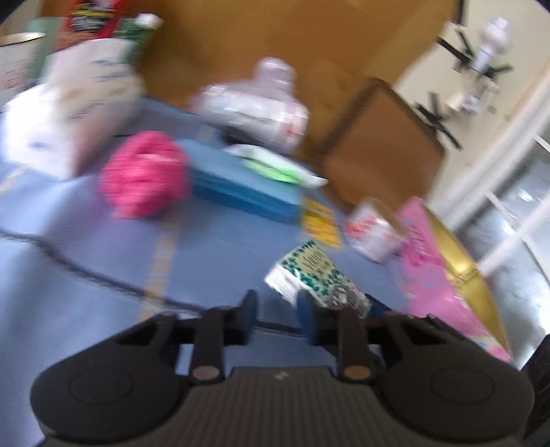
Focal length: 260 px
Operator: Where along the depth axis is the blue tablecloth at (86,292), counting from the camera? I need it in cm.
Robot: 10.6 centimeters
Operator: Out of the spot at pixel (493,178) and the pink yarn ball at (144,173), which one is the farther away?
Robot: the spot at pixel (493,178)
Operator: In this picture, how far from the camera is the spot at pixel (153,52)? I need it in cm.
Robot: 31.2 centimeters
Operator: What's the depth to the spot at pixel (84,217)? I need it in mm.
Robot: 132 millimeters
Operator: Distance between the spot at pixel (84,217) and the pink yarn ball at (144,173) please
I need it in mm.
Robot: 54 millimeters
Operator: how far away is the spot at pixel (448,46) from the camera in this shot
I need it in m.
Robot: 0.350 meters
